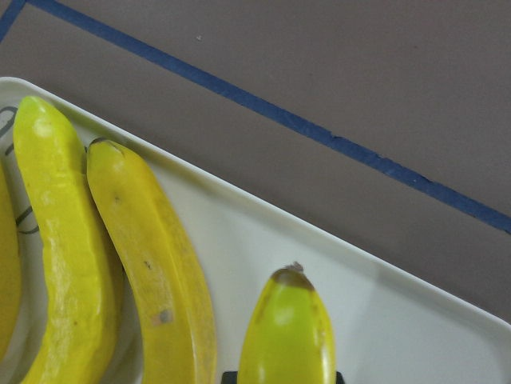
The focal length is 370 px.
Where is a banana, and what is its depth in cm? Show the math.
Position in the image: (288, 344)
Edge pixels: (249, 323), (330, 323)
Span in pixels = 330 - 249 = 81 px
Actual span ~ 3.2 cm
Depth = focal length * actual span / span in pixels = 370 * 3.2 / 81 = 14.6 cm
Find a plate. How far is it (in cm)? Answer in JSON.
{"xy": [405, 332], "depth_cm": 21.4}
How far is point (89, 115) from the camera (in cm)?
23.4
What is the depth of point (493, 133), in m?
0.23
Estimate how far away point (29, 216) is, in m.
0.24
